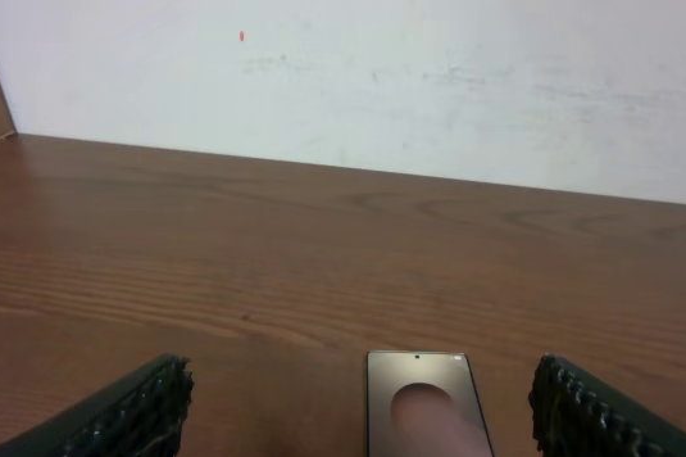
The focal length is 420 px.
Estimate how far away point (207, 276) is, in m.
0.38
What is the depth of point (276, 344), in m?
0.32
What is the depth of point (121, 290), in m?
0.35
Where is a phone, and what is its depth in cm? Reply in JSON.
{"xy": [426, 417], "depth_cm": 27.4}
